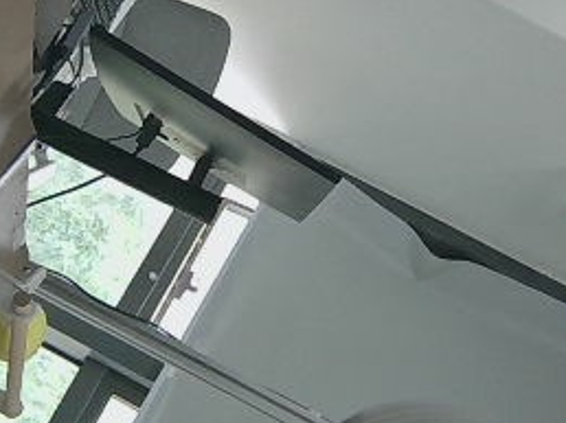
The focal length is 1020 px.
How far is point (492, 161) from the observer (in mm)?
2892

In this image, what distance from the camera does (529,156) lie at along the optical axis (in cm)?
281.6

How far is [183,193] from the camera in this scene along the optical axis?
4.354 ft

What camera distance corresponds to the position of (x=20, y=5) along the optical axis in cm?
93.2

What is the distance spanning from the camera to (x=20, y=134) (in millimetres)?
1147

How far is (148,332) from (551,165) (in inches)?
64.74

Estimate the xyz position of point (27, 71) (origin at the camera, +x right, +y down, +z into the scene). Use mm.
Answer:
(-270, -148, 1056)

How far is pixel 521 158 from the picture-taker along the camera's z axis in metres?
2.834

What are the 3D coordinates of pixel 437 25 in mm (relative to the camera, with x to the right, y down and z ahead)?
(381, -462, 2544)

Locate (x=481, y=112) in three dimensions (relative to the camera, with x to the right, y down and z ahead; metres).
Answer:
(0.525, -0.263, 2.749)

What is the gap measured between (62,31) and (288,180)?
1.263 ft

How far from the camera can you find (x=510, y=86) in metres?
2.623

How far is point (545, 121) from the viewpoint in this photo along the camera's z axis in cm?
267.7

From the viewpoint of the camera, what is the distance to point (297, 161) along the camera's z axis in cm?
108.5
